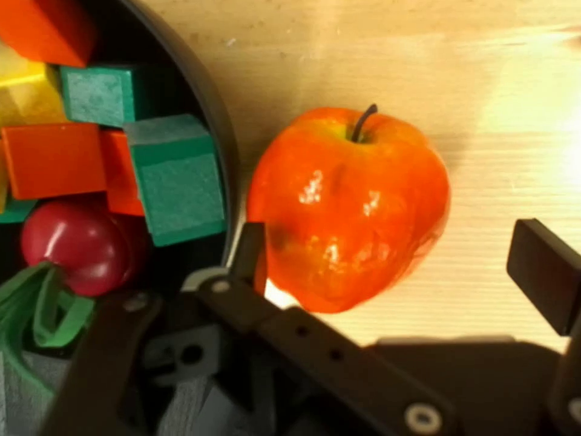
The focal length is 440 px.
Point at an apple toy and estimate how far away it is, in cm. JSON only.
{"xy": [349, 206], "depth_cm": 16.7}
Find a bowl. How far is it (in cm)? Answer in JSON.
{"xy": [217, 115], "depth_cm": 18.7}
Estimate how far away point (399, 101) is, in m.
0.233
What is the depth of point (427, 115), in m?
0.234
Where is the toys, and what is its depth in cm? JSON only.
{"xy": [53, 161], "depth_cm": 20.3}
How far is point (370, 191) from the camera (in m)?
0.168
